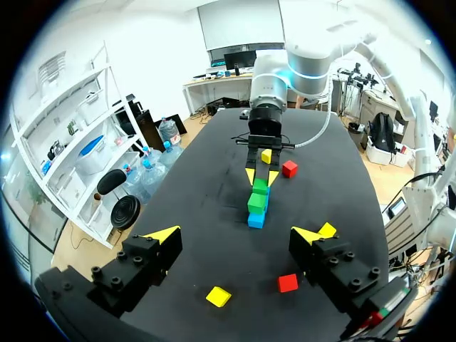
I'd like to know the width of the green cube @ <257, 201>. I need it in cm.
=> 3.4
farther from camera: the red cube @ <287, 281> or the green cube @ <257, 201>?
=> green cube
